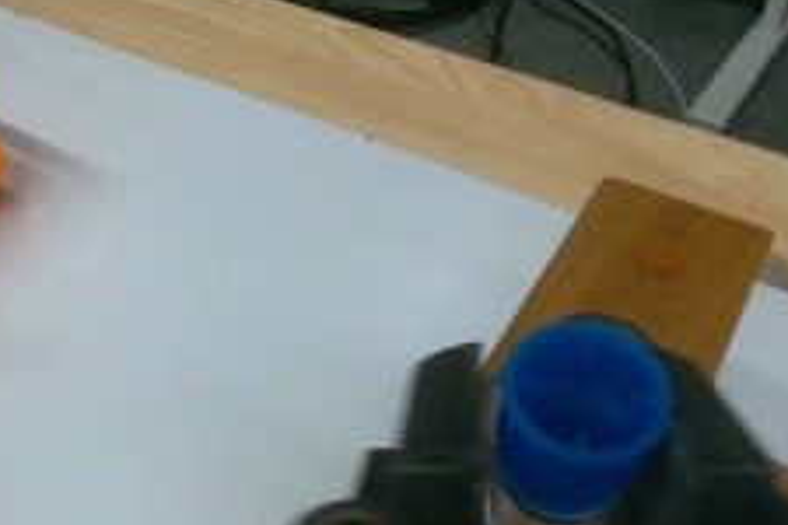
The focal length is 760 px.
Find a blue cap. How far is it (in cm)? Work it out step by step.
Pixel: (586, 386)
Endpoints: (584, 320), (584, 519)
Span in the image = 519 - 320 = 199 px
True span ≈ 2.2 cm
Depth = focal length × true span / span in the image = 760 × 2.2 / 199 = 8.4 cm
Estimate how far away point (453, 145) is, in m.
0.327
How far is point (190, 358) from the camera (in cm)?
23.2
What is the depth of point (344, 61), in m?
0.365
